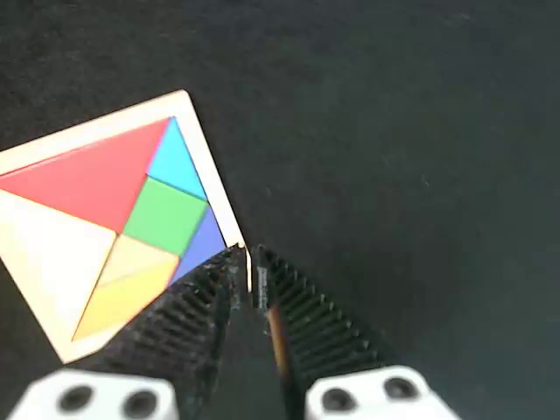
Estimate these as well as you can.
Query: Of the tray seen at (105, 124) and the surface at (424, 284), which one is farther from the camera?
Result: The surface at (424, 284).
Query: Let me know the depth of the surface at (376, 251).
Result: 26.3 cm.
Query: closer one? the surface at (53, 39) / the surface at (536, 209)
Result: The surface at (53, 39).
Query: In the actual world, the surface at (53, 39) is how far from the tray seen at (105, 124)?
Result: 4.6 cm.
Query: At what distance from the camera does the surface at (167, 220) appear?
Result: 22.4 cm.
